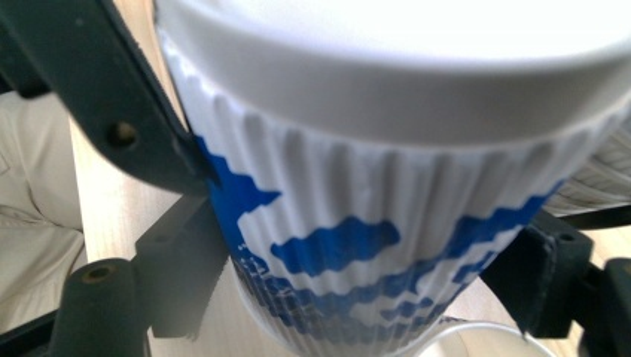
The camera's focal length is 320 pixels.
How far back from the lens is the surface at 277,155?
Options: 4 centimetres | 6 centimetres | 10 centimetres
4 centimetres
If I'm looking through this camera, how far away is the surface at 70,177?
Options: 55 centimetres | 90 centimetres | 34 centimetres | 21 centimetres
34 centimetres
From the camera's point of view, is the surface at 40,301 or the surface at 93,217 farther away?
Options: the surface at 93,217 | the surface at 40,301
the surface at 40,301
